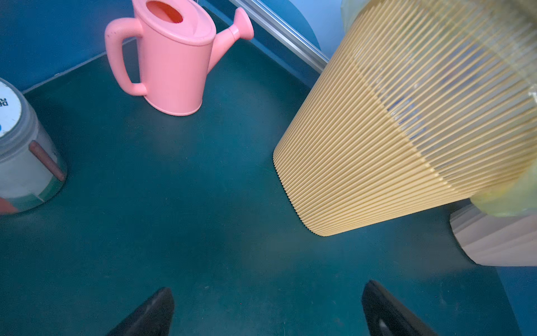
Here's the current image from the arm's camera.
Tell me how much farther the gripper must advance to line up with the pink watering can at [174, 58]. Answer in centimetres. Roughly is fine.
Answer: 22
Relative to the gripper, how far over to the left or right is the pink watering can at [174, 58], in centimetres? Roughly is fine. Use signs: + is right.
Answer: -11
